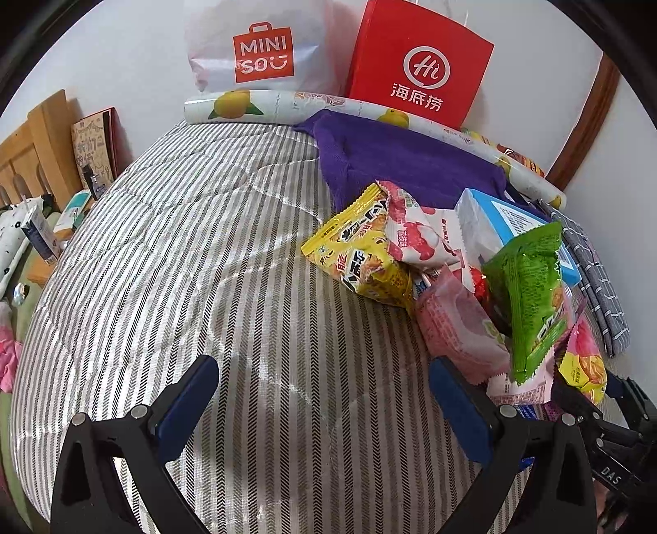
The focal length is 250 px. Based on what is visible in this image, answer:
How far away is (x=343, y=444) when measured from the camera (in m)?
0.111

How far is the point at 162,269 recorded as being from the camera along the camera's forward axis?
0.152 m

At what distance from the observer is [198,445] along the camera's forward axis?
96 mm

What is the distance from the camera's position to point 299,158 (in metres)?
0.270

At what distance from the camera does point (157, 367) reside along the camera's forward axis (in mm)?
113

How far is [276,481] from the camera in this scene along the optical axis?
0.309 feet

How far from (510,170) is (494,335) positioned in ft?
1.519

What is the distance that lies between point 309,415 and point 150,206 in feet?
0.720

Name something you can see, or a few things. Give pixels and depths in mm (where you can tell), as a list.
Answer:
- striped cloth-covered table (214, 263): 163 mm
- yellow bag (361, 255): 130 mm
- wooden headboard (28, 160)

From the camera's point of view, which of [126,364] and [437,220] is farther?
[437,220]

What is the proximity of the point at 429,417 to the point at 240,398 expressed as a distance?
0.353ft

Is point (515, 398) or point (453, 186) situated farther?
point (453, 186)

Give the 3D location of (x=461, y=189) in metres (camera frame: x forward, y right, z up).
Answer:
(0.299, 0.194, 0.135)

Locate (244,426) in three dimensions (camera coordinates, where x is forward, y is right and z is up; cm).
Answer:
(10.7, -4.0, -7.0)

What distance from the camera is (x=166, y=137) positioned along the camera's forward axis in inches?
10.74

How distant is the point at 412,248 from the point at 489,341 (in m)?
0.066

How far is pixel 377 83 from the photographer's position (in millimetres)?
317

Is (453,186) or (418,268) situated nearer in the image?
(418,268)
